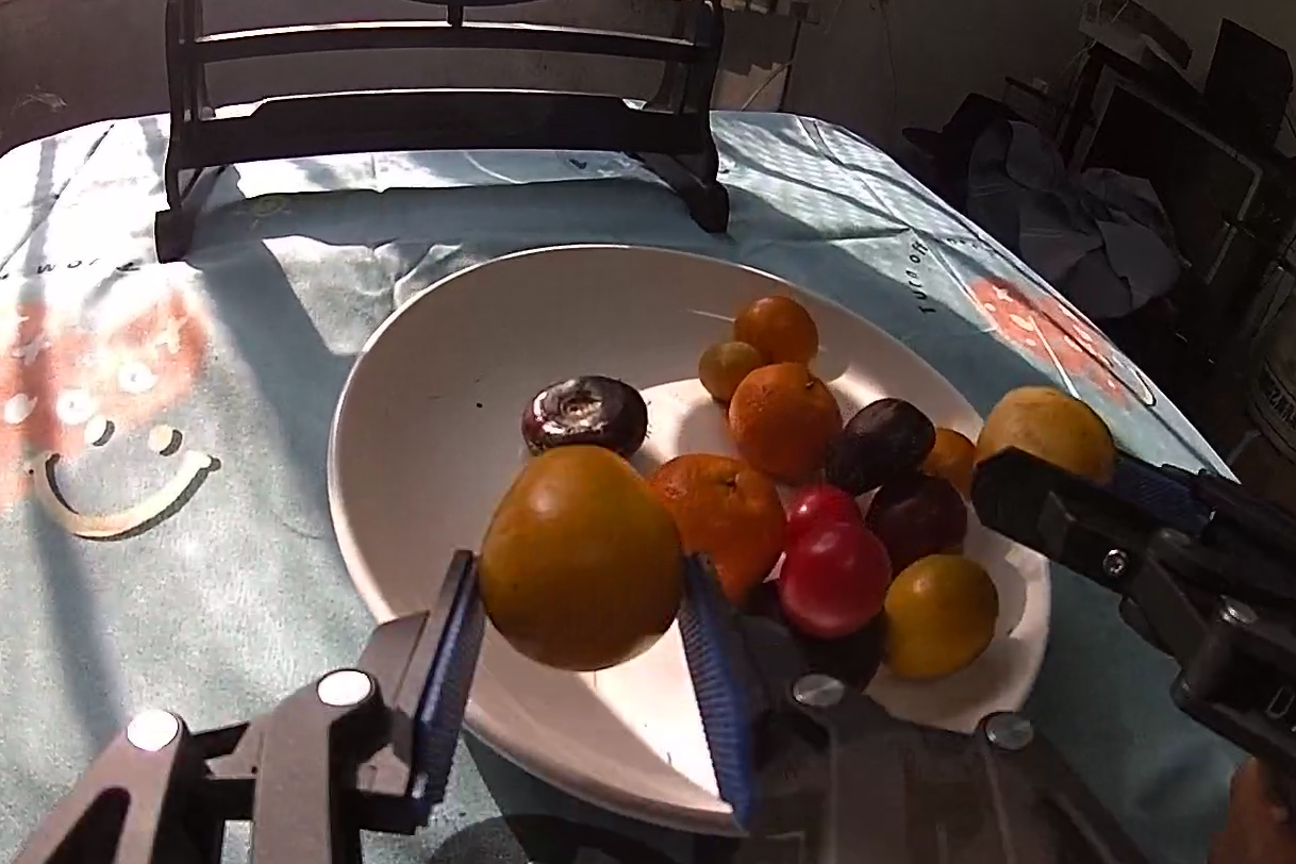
(1) how wide would u say the round orange-yellow fruit @ (580, 545) is
1) 37 millimeters 2) 9 millimeters 3) 19 millimeters
Solution: 1) 37 millimeters
(2) Please tell me the depth of the round orange-yellow fruit @ (580, 545) as seen from the camera.
1) 108 millimeters 2) 56 millimeters
Solution: 1) 108 millimeters
(3) need distance the blue printed tablecloth @ (48, 577) to the white plate @ (452, 353)
1) 173 millimeters 2) 39 millimeters 3) 82 millimeters
Solution: 1) 173 millimeters
